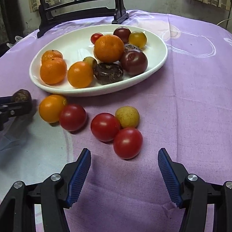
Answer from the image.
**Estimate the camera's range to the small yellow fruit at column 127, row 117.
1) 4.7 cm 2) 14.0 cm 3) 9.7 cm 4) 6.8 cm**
2) 14.0 cm

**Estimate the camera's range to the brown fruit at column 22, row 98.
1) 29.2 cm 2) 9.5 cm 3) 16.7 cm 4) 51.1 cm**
3) 16.7 cm

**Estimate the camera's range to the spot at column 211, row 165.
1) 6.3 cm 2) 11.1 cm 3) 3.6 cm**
2) 11.1 cm

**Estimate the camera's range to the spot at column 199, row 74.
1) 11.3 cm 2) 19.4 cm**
2) 19.4 cm

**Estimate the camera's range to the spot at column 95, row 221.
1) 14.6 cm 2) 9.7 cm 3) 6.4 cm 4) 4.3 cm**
2) 9.7 cm

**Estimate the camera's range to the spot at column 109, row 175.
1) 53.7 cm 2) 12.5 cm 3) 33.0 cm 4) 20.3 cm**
2) 12.5 cm

